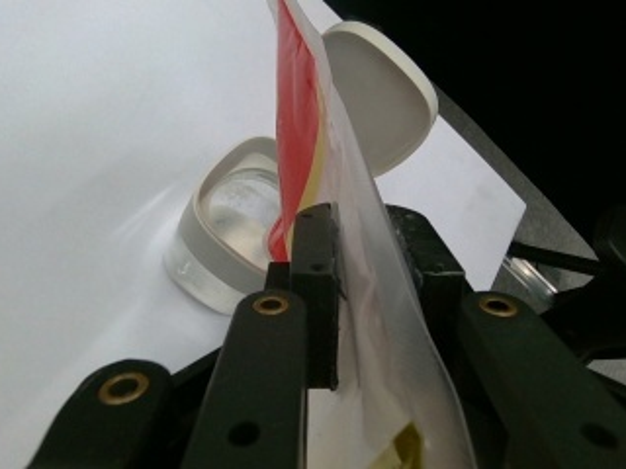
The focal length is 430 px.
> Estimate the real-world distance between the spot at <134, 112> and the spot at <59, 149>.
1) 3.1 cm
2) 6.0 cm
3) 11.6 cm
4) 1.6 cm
2
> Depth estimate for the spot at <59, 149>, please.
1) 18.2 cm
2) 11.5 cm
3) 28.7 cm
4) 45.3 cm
3
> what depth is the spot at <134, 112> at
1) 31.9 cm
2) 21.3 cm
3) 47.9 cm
1
